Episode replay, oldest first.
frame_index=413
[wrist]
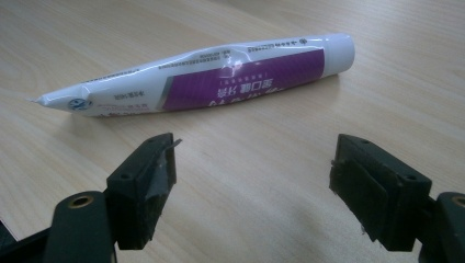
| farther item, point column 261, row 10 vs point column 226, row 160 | point column 261, row 10 |
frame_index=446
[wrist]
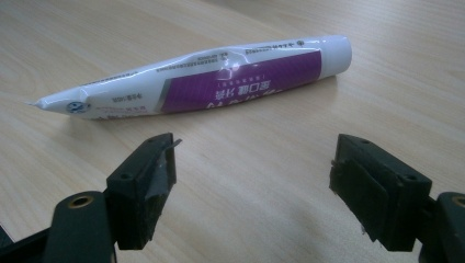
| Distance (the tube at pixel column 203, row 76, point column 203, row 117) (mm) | 30 |
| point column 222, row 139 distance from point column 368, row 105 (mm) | 105 |
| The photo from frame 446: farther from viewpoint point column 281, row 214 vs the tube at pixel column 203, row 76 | tube at pixel column 203, row 76 |
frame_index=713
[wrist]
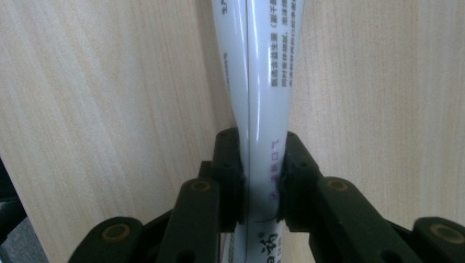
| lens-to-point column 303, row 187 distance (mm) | 75 |
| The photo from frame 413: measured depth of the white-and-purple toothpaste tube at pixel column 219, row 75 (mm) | 150 |
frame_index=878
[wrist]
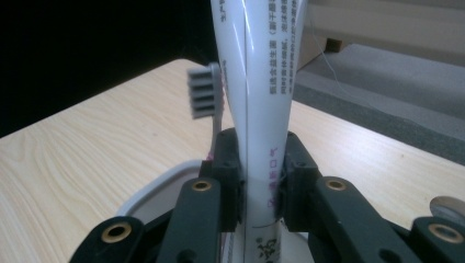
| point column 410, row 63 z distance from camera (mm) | 1805 |
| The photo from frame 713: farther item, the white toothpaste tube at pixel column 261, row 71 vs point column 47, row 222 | point column 47, row 222 |
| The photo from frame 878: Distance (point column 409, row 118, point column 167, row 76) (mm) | 1401 |
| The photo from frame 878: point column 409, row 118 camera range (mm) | 1324 |
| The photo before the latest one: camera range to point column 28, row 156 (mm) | 108 |
